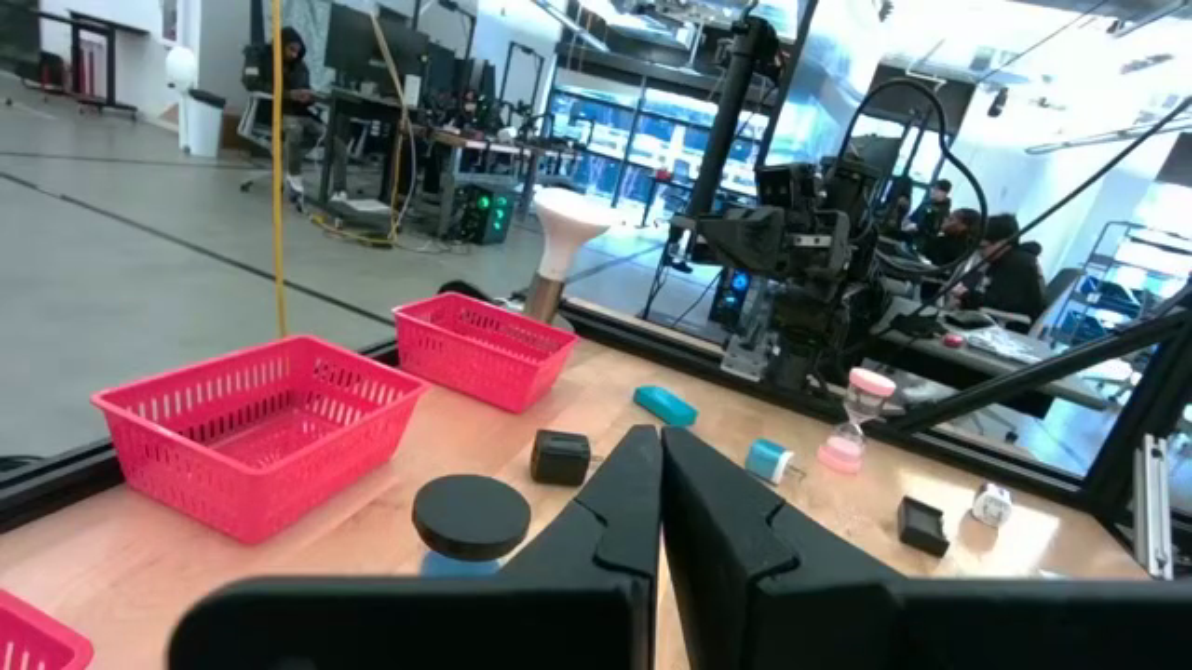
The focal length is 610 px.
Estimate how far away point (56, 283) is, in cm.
236.0
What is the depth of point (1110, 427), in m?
0.661
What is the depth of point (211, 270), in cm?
289.8
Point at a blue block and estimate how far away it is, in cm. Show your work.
Location: (656, 399)
Endpoints: (639, 388), (691, 423)
Size in the image = sqrt((691 - 639)^2 + (423 - 388)^2) = 63 px
Physical size: about 6.5 cm
Distance = focal length * physical size / size in the image = 610 * 6.5 / 63 = 62.9 cm
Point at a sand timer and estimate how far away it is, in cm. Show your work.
Location: (870, 388)
Endpoints: (833, 468), (876, 372)
Size in the image = sqrt((876 - 833)^2 + (468 - 372)^2) = 105 px
Physical size: about 10.6 cm
Distance = focal length * physical size / size in the image = 610 * 10.6 / 105 = 61.6 cm
